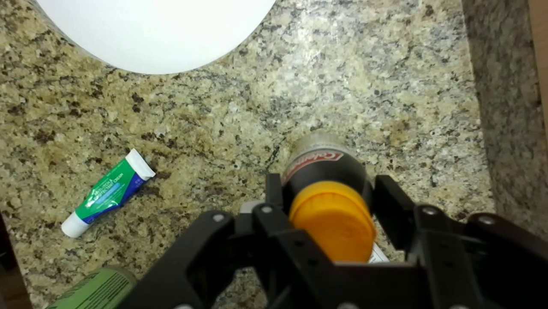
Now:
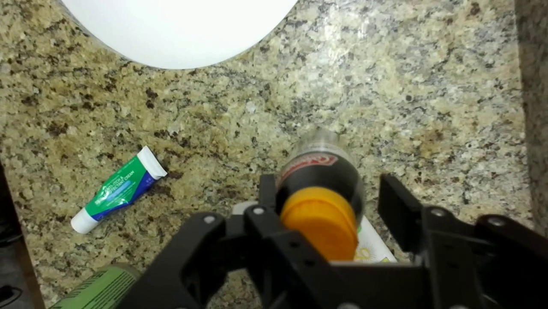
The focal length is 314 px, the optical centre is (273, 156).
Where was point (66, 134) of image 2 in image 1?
[54, 142]
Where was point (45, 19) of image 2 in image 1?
[30, 31]
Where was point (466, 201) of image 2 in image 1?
[433, 184]
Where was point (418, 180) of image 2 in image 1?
[390, 167]
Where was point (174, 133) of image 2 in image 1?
[161, 135]
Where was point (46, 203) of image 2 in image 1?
[35, 211]
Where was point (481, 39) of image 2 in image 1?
[436, 37]
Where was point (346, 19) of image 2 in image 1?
[317, 23]
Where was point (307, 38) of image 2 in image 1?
[282, 41]
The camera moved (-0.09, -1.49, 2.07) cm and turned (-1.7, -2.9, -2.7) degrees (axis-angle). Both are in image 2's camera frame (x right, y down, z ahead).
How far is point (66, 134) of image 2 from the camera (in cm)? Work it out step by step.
Match in image 1: (54, 142)
Lens distortion: small
Without the rotation = (54, 142) rotated by (1.7, 2.9, 2.7) degrees = (77, 124)
Parallax in x = 77 - 66 = 11 px
Pixels from centre = 77 - 273 = -196 px
Depth = (focal length * move right - pixels from centre * move ahead) / parallax = (314 * (-0.09) - (-196) * 2.07) / 11 = (-28.26 - (-405.72)) / 11 = 377.46 / 11 = 34.3 cm
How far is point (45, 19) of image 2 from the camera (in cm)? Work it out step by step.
Match in image 1: (30, 31)
Lens distortion: small
Without the rotation = (30, 31) rotated by (1.7, 2.9, 2.7) degrees = (58, 14)
Parallax in x = 58 - 45 = 13 px
Pixels from centre = 58 - 273 = -215 px
Depth = (focal length * move right - pixels from centre * move ahead) / parallax = (314 * (-0.09) - (-215) * 2.07) / 13 = (-28.26 - (-445.05)) / 13 = 416.79 / 13 = 32.1 cm
